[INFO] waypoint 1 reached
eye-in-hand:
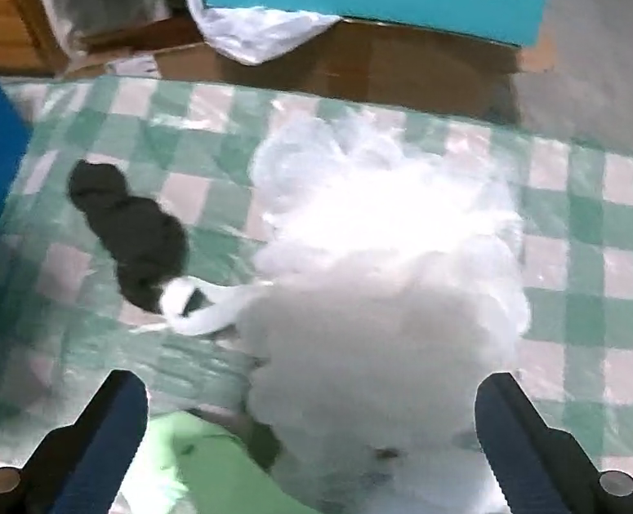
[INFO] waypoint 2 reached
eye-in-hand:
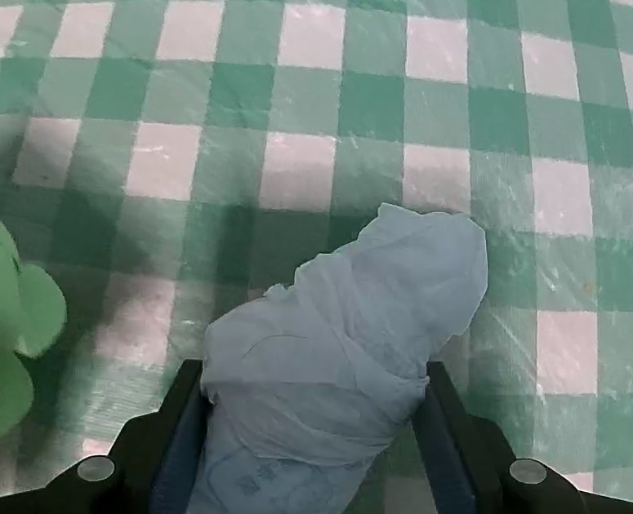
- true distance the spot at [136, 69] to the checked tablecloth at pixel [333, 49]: 95 mm.
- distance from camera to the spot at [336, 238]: 207 mm.
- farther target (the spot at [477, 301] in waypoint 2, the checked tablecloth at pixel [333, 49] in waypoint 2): The checked tablecloth at pixel [333, 49] in waypoint 2.
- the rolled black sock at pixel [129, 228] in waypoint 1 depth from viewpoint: 261 mm.
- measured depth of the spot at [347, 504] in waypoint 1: 211 mm.
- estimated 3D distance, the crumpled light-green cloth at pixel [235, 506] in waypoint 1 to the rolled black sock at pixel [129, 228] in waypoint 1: 154 mm.
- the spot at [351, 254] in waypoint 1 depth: 191 mm.
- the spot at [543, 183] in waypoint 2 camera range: 210 mm.
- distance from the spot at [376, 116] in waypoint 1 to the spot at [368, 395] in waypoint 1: 205 mm.
